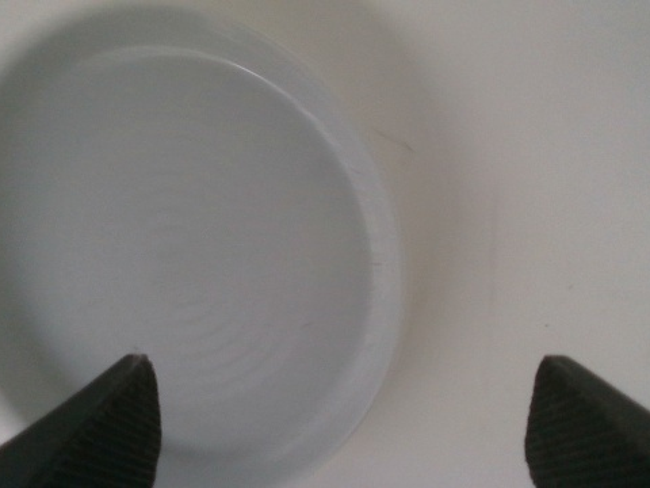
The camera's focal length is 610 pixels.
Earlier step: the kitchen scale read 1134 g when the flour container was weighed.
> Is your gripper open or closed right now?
The gripper is open, with its two fingers well apart.
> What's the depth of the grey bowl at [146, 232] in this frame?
235 mm
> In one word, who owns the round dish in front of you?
Unknown
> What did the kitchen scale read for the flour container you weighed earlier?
1134 g
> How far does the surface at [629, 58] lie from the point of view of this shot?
196 mm
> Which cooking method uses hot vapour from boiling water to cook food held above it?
Steaming
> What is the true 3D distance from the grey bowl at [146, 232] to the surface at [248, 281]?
45 mm
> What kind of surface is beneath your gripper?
It is a plain, pale surface with a few faint marks on it.
